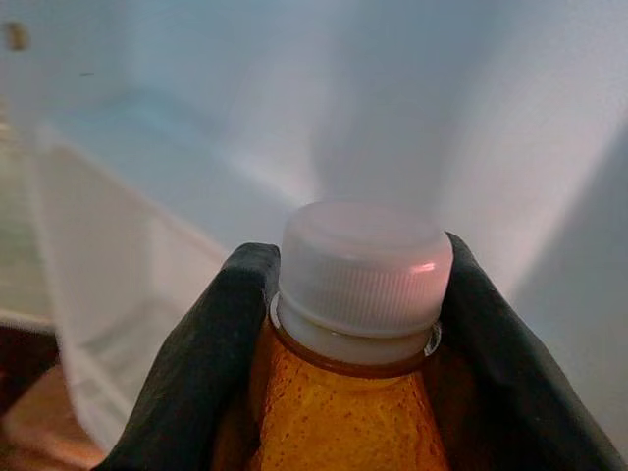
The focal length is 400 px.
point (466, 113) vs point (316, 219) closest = point (316, 219)
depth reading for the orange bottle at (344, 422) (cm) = 6
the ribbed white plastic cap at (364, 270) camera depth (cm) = 6
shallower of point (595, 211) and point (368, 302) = point (368, 302)
